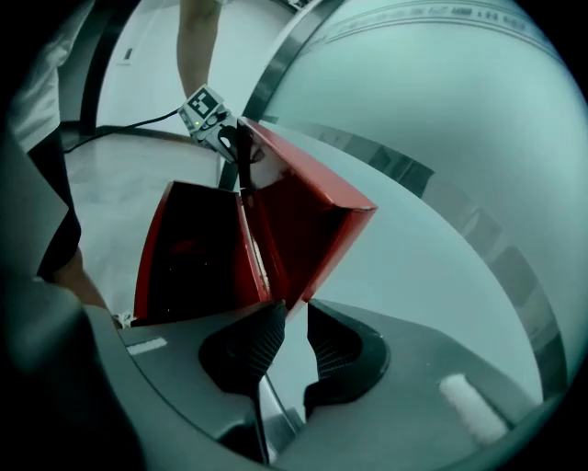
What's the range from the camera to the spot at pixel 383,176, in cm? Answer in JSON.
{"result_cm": 17.5}
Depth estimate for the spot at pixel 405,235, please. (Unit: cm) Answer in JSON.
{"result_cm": 14.8}
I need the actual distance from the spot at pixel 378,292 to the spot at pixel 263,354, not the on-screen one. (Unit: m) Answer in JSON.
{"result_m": 0.162}
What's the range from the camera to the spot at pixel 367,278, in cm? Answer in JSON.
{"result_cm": 17.9}
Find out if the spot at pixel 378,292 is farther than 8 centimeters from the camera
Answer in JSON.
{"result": true}
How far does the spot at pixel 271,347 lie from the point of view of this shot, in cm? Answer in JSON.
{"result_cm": 8.4}
